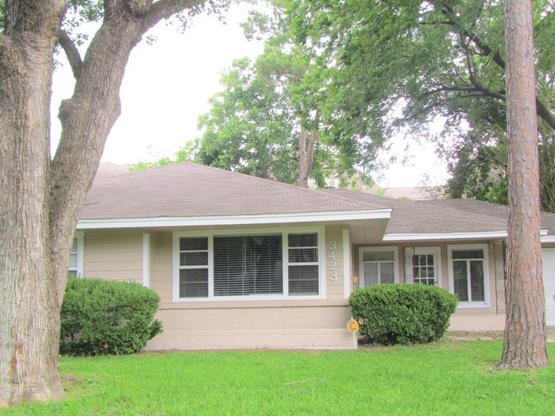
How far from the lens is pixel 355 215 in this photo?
9554 millimetres

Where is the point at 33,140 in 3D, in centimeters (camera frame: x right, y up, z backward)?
(-267, 73, -547)

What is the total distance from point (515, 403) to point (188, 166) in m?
11.5

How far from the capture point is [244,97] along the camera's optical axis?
26.5 meters

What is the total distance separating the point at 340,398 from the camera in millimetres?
5163

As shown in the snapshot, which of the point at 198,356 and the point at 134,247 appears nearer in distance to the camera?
the point at 198,356

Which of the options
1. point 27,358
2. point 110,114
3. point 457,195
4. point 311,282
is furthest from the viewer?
point 457,195

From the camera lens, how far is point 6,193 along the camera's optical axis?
5340mm

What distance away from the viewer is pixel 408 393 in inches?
209

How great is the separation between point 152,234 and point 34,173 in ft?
18.0

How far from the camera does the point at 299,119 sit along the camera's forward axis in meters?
22.5

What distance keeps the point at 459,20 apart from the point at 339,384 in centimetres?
1178

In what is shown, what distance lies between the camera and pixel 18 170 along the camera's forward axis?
5370mm

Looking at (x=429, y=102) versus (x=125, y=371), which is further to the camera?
(x=429, y=102)

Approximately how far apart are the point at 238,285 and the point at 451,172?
48.9 ft

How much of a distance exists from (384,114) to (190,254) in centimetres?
865

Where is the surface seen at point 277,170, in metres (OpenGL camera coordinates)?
(0.00, 1.96, -26.02)

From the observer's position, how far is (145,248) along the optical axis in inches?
419

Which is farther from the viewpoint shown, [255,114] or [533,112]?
[255,114]

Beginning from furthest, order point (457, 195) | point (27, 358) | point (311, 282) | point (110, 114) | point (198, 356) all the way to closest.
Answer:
point (457, 195)
point (311, 282)
point (198, 356)
point (110, 114)
point (27, 358)

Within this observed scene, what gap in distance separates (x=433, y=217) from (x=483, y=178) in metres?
9.60

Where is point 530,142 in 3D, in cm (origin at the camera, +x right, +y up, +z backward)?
(353, 91, -700)

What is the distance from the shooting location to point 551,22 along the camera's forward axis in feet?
48.9
